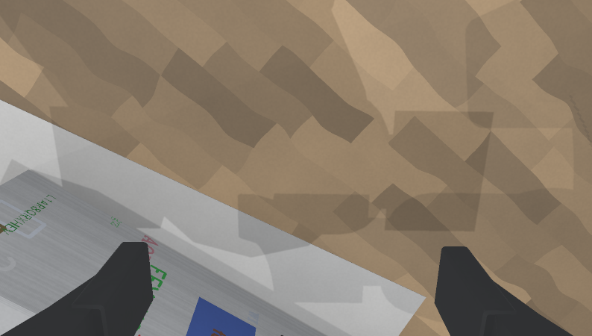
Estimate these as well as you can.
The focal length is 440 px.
[request] Compared with the spot at pixel 174,252, is the spot at pixel 141,41 farther from the camera? Reply YES or NO.
[reply] NO
[request] What's the distance to the spot at pixel 168,285 from the camera position (inches)?
[reply] 5.2in
[request] Camera distance of the spot at pixel 584,113 (inches)?
[reply] 5.3in
[request] Checking: how far is the spot at pixel 211,69 from my camera right now (inches)?
[reply] 5.1in
[request] How far does the camera sit from the spot at pixel 128,40 (inches)?
[reply] 5.0in
[request] I need to know: is the spot at pixel 3,98 over 10in from the camera? Reply YES or NO.
[reply] NO
